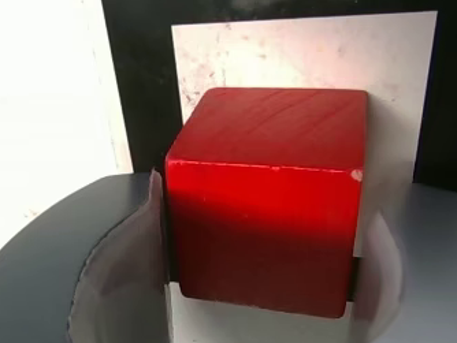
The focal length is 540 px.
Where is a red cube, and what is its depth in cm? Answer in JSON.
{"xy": [264, 161], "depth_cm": 10.8}
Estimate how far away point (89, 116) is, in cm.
15.9
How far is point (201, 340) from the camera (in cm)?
20.3
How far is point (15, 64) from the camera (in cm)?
15.7
